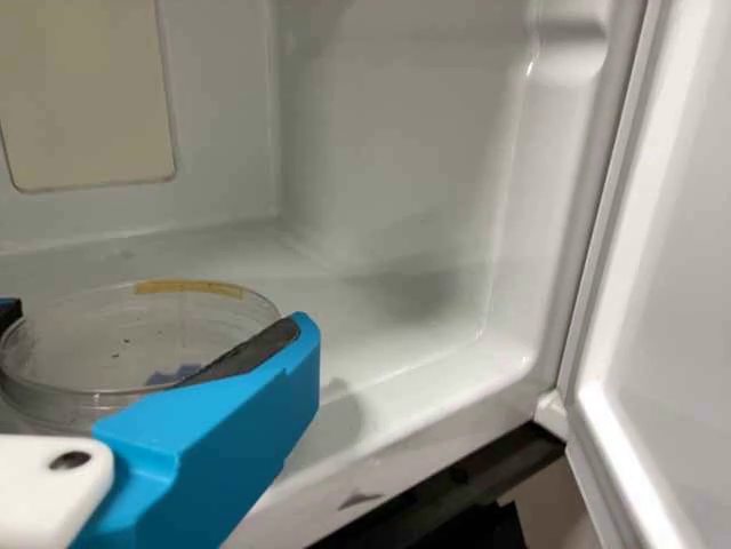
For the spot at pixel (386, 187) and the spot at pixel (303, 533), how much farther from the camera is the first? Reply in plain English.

0.123 m.

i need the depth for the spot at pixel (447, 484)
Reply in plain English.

Approximately 0.235 m.

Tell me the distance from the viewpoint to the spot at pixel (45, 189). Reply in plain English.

Depth: 0.346 m.

